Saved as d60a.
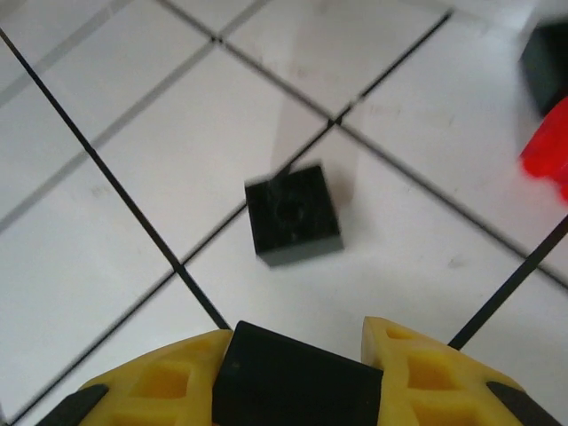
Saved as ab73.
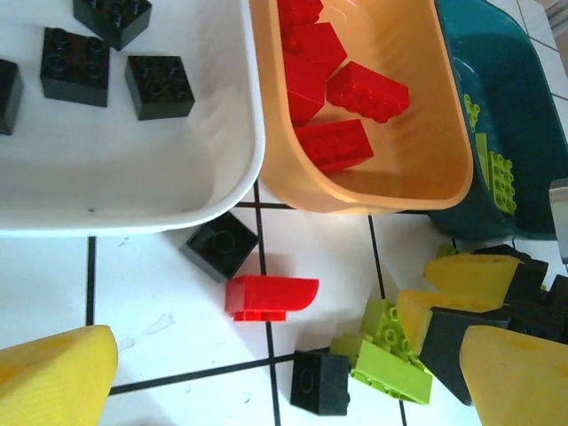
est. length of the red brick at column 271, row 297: 51mm
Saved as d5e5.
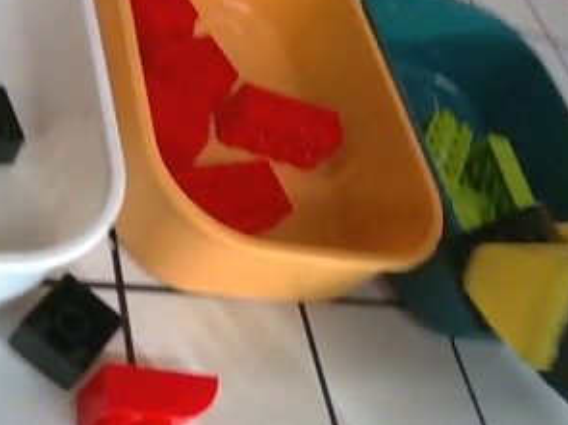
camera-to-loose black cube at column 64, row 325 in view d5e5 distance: 295mm
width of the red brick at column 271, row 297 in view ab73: 26mm
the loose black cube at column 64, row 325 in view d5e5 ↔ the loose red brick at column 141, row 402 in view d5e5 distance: 43mm
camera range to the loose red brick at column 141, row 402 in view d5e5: 279mm
